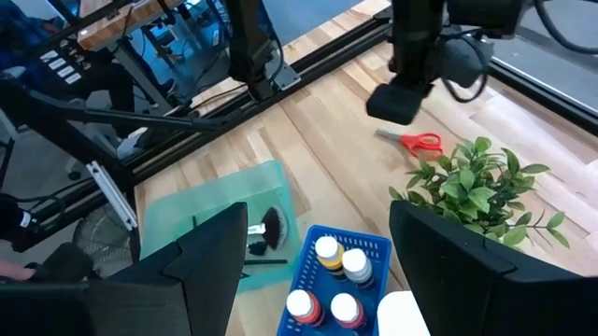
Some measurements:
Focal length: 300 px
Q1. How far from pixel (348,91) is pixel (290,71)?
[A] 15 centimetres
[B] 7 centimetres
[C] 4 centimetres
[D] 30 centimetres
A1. A

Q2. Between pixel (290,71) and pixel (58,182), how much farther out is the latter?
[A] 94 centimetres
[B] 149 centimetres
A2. B

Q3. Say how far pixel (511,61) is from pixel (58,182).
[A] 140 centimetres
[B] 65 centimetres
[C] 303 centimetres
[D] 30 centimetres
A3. C

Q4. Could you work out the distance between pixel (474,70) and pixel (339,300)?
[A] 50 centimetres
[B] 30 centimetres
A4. B

